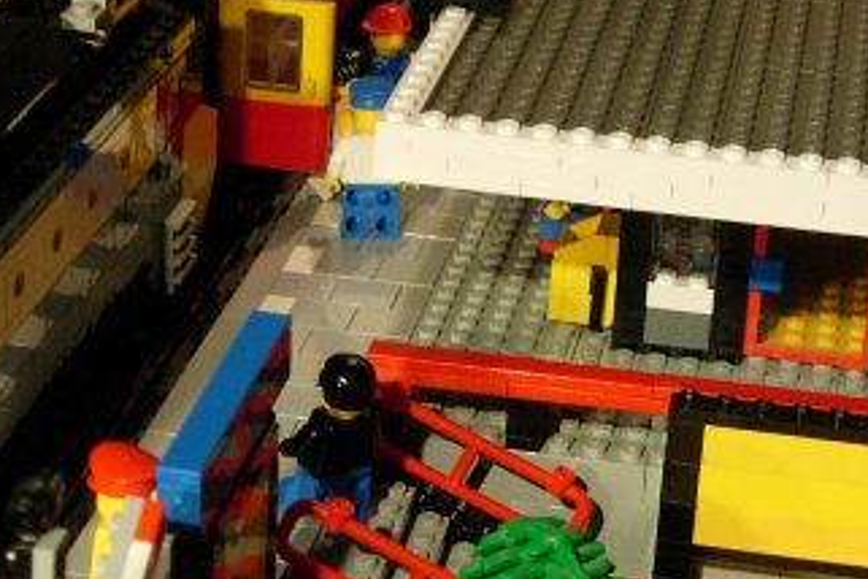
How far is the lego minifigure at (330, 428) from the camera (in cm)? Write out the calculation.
Edges: (335, 353), (325, 499)
Actual size ~ 3.3 cm
Size in the image = sqrt((335 - 325)**2 + (499 - 353)**2) = 146 px
Focal length ~ 2550 px
Depth = focal length * actual size / size in the image = 2550 * 3.3 / 146 = 57.6 cm
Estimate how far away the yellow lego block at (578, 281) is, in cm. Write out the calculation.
Edges: (591, 234), (591, 328)
Actual size ~ 2.4 cm
Size in the image = 328 - 234 = 94 px
Depth = focal length * actual size / size in the image = 2550 * 2.4 / 94 = 65.1 cm
